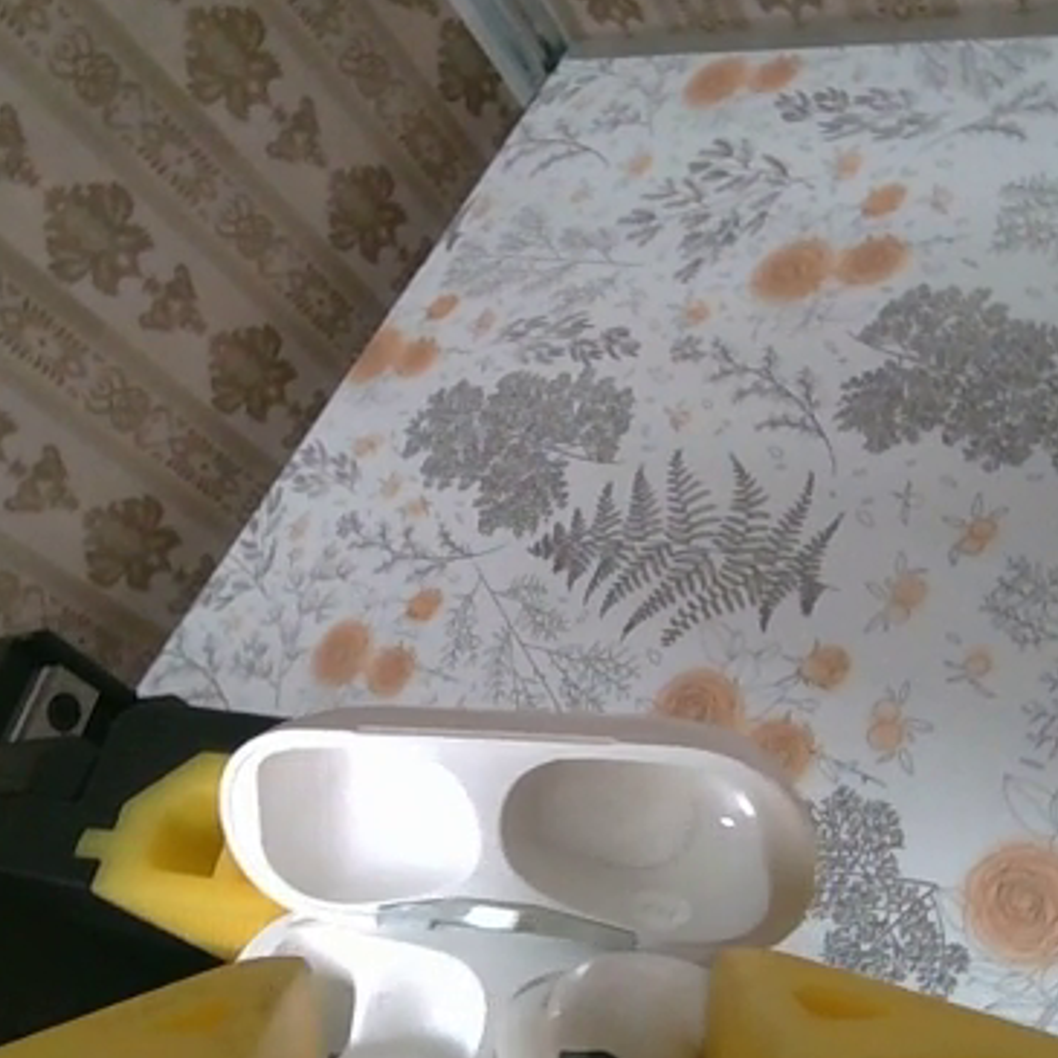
Assuming the case lid at (647, 827) stays put, should the earbud at (601, 1039) be carried down or up in the picture to reach it?
1: down 2: up

2

is the case lid at (647, 827) less than 2 in across
1: No 2: Yes

2

